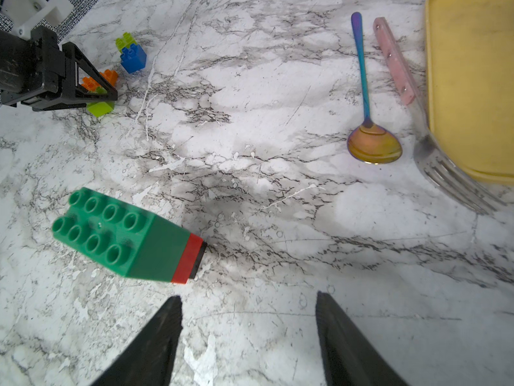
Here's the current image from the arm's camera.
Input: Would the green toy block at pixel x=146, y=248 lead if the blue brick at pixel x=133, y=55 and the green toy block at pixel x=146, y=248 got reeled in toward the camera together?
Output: yes
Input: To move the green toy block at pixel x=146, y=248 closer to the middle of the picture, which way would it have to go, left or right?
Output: right
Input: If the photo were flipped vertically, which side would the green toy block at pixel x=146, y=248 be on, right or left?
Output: left
